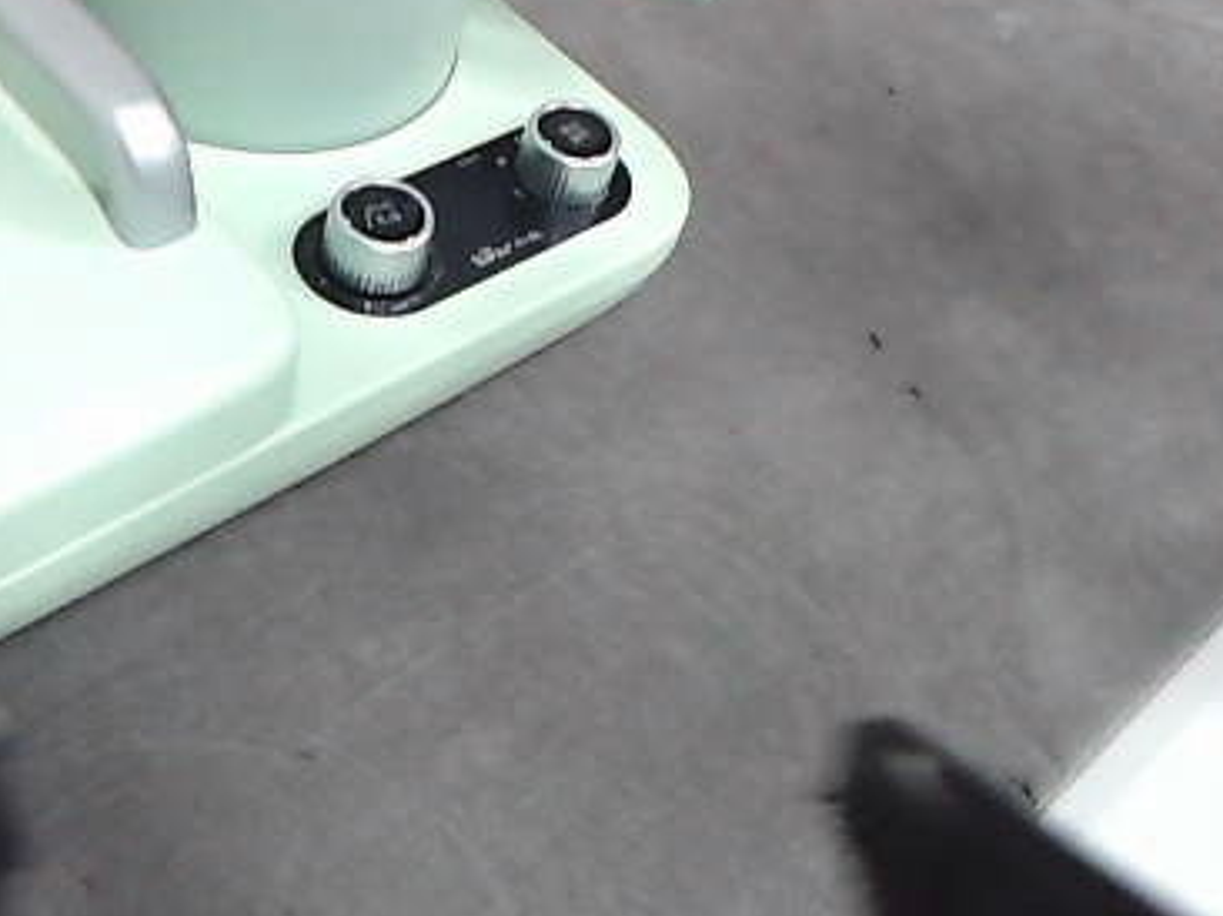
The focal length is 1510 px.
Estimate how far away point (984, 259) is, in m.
0.628
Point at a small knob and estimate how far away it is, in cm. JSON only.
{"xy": [382, 222], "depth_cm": 46.8}
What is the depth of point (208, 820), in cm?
41.1
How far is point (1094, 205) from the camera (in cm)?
66.7
